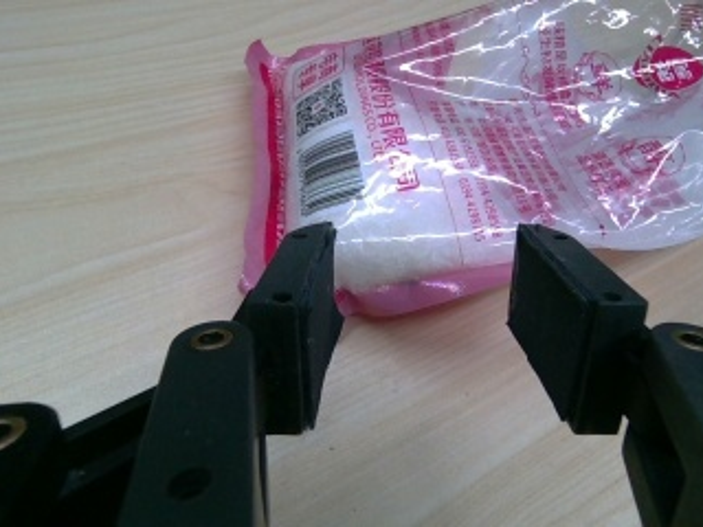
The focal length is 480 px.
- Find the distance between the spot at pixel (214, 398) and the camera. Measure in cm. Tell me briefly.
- The spot at pixel (214, 398) lies at roughly 6.3 centimeters from the camera.
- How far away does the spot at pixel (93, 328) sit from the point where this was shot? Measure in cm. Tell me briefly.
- From the viewpoint of this photo, the spot at pixel (93, 328) is 15.8 centimeters away.
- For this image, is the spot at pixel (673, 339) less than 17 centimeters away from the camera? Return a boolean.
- true
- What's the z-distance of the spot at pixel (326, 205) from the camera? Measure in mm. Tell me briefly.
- The distance between the lens and the spot at pixel (326, 205) is 152 millimeters.
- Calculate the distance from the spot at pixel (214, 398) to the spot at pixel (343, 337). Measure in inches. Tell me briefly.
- Straight-line distance, the spot at pixel (214, 398) to the spot at pixel (343, 337): 4.0 inches.
